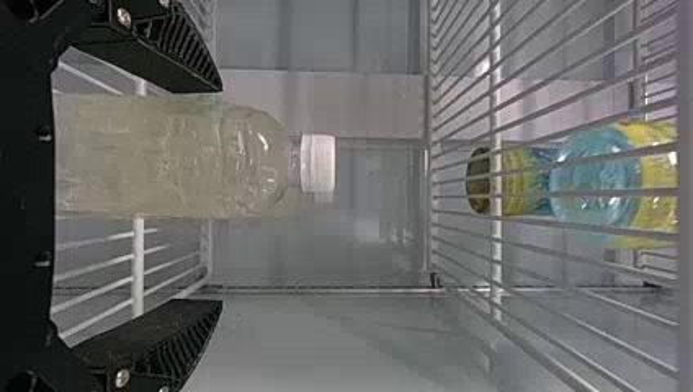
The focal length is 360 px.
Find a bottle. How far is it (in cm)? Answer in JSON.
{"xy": [164, 157], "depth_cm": 15.8}
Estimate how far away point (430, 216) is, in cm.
44.2
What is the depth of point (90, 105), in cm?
16.2
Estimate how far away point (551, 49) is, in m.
0.206
